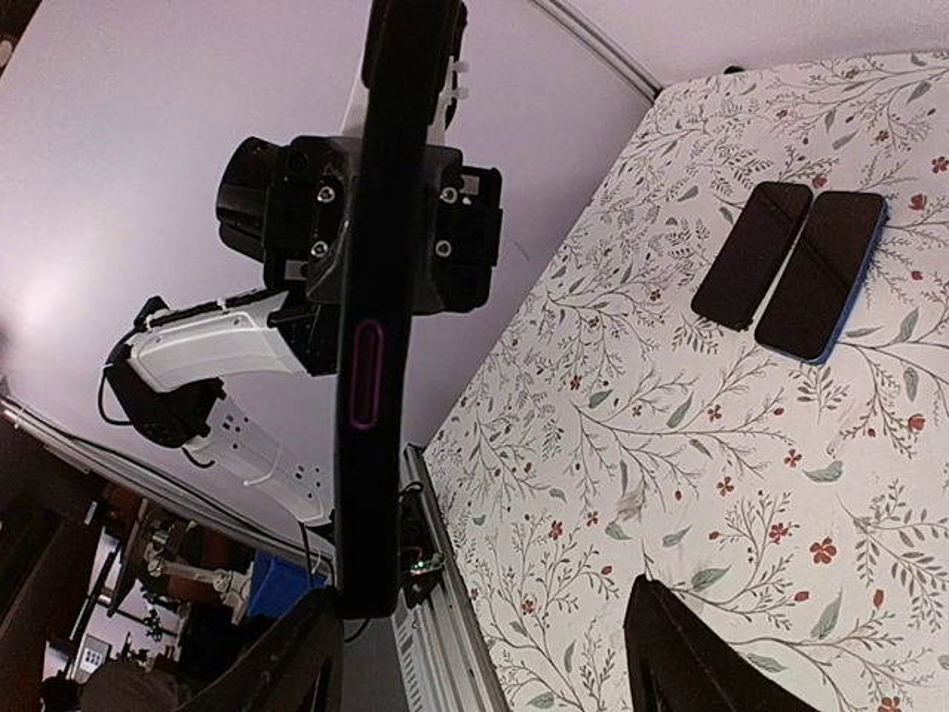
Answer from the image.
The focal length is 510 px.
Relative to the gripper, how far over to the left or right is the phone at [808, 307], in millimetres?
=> Looks like 241 millimetres right.
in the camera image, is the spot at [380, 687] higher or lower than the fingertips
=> In the camera image, the spot at [380, 687] appears lower than the fingertips.
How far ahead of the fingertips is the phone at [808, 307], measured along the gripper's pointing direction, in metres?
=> Still 0.234 metres.
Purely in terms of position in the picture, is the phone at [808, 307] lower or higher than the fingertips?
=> In the picture, the phone at [808, 307] appears higher than the fingertips.
